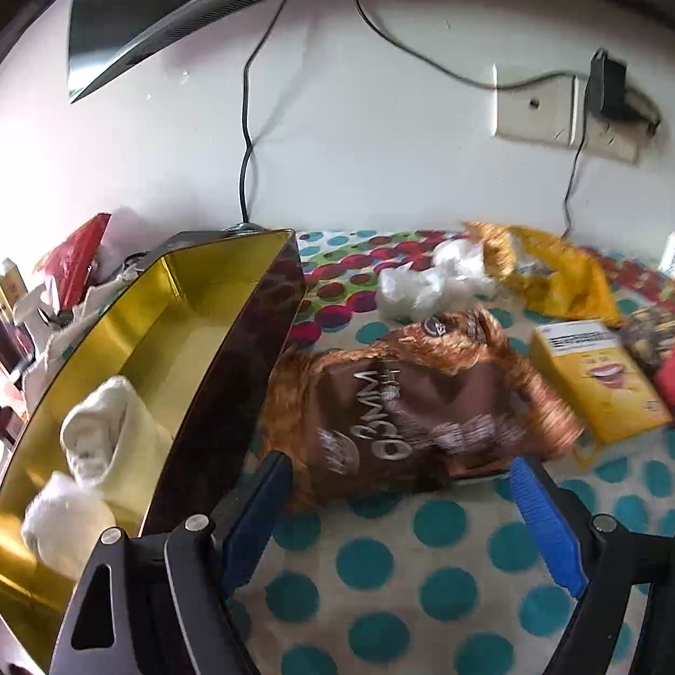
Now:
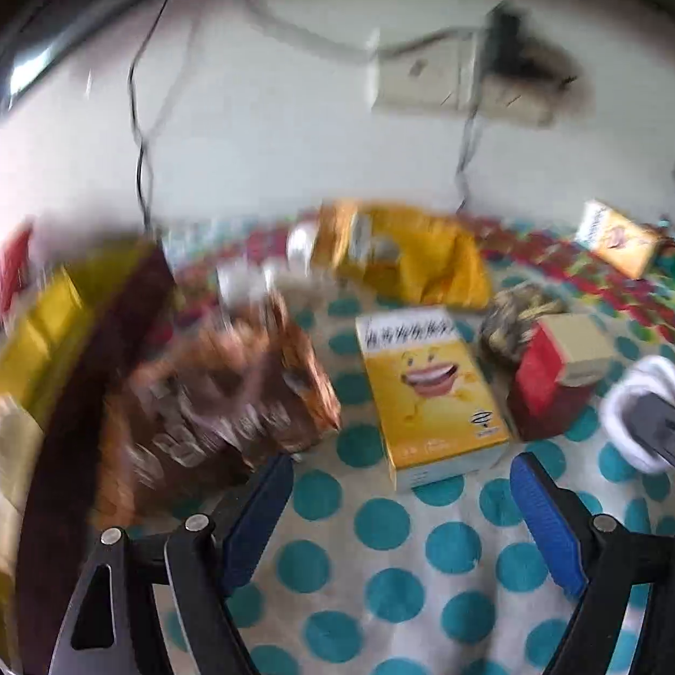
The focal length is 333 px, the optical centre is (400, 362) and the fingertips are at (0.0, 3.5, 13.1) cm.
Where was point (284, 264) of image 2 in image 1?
[444, 273]
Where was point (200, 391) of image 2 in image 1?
[413, 390]
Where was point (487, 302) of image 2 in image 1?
[619, 318]
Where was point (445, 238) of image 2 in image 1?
[579, 261]
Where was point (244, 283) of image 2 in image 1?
[410, 290]
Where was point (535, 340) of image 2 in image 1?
out of view
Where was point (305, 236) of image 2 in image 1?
[457, 250]
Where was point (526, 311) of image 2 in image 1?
[662, 324]
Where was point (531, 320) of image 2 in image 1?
[669, 331]
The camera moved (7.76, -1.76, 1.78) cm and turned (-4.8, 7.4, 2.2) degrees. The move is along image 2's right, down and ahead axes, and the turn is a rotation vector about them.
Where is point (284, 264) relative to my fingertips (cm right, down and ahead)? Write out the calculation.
In image 1: (444, 273)
Lens distortion: too large to triangulate
Estimated depth ≈ 21.0 cm
Right of the camera ≈ -7.9 cm
Down from the camera ≈ -6.7 cm
Offset = (right, down, depth) - fingertips = (-7.9, -6.7, 21.0) - (0.0, 3.5, 13.1) = (-7.9, -10.2, 7.9) cm
Between the fingers? no
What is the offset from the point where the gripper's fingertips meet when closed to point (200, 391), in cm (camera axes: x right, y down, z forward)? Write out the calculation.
In image 1: (413, 390)
Lens distortion: too large to triangulate
Estimated depth ≈ 12.7 cm
Right of the camera ≈ -8.8 cm
Down from the camera ≈ 1.3 cm
Offset = (right, down, depth) - fingertips = (-8.8, 1.3, 12.7) - (0.0, 3.5, 13.1) = (-8.8, -2.2, -0.4) cm
Between the fingers? no
